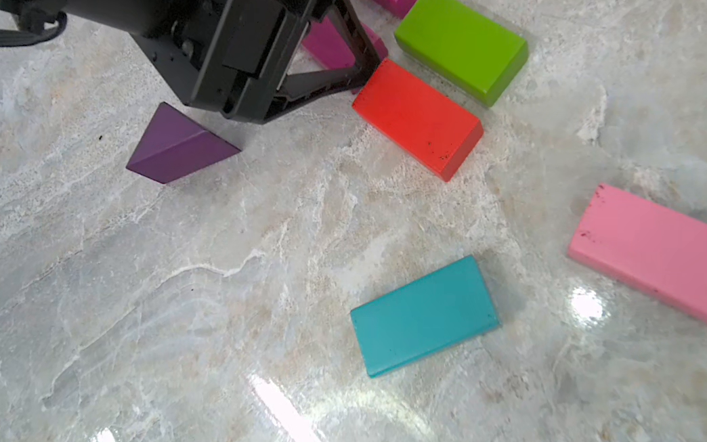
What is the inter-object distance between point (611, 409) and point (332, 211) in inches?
5.93

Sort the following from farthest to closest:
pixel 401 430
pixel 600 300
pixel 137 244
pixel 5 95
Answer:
pixel 5 95
pixel 137 244
pixel 401 430
pixel 600 300

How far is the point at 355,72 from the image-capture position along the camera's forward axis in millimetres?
227

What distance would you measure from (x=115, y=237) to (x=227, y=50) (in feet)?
0.593

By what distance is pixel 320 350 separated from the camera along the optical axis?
225 mm

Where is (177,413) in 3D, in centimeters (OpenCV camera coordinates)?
(-9.2, 9.5, 25.0)

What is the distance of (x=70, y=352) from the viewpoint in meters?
0.292

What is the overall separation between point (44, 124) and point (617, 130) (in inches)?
14.88

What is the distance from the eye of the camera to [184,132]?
25.4 centimetres

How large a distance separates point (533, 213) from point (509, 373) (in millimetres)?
66

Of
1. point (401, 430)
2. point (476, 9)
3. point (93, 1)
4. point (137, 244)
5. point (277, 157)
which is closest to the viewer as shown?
point (93, 1)

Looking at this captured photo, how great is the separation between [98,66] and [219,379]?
9.21 inches

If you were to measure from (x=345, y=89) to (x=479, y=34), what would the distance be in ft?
0.225

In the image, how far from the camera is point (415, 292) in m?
0.197

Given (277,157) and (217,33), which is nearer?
(217,33)

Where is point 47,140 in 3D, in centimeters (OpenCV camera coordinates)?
(-21.8, -5.4, 35.0)

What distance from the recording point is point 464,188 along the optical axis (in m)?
0.213

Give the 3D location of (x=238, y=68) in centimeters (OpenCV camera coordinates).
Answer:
(-4.1, -5.2, 17.2)

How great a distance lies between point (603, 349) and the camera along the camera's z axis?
0.174 meters

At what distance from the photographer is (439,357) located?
0.659 ft

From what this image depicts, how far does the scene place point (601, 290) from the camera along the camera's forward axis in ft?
0.587

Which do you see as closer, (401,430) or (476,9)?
(401,430)

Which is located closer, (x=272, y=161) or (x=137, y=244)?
(x=272, y=161)
